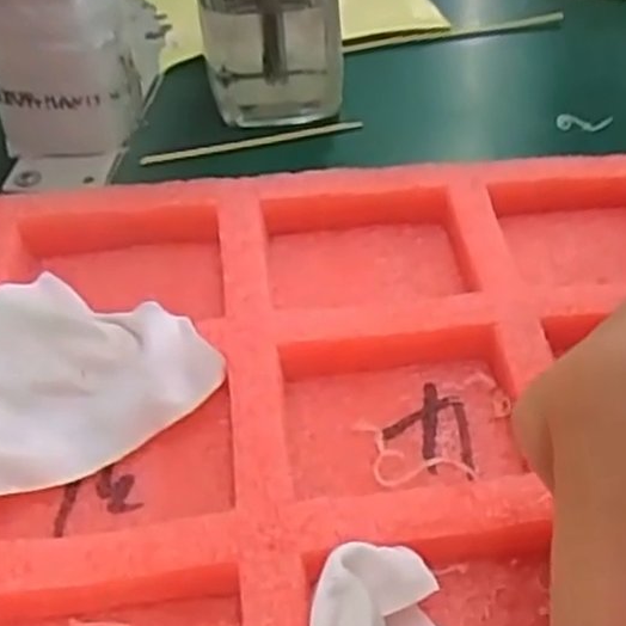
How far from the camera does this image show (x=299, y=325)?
261 mm

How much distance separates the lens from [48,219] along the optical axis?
30.4 cm

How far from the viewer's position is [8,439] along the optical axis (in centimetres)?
23.9

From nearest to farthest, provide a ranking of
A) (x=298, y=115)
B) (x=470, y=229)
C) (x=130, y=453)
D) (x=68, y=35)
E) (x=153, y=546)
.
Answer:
(x=153, y=546) < (x=130, y=453) < (x=470, y=229) < (x=68, y=35) < (x=298, y=115)

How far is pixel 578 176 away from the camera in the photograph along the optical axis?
31.2 cm

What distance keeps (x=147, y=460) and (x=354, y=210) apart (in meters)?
0.12

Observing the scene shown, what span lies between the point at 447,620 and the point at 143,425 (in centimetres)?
9.8

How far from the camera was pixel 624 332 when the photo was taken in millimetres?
134

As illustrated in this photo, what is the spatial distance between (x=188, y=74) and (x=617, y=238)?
8.79 inches

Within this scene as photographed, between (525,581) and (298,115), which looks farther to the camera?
(298,115)

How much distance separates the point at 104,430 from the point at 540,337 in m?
0.13

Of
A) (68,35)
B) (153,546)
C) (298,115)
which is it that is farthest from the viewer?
(298,115)

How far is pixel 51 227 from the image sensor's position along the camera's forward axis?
30.6 cm

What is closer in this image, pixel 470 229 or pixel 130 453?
pixel 130 453

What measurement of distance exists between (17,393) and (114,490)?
0.04 m

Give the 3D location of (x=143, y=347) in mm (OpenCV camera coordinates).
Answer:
(-47, 10, 255)

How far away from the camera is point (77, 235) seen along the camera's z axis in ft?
1.01

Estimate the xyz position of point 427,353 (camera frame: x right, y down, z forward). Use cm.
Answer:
(3.5, 1.3, 26.4)

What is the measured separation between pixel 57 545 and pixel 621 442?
0.14 metres

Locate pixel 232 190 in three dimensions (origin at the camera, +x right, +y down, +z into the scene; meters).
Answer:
(-0.026, -0.041, 0.307)

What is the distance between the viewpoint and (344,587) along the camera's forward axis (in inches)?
7.51

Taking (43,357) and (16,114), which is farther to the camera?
(16,114)

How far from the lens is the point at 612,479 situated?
0.13m
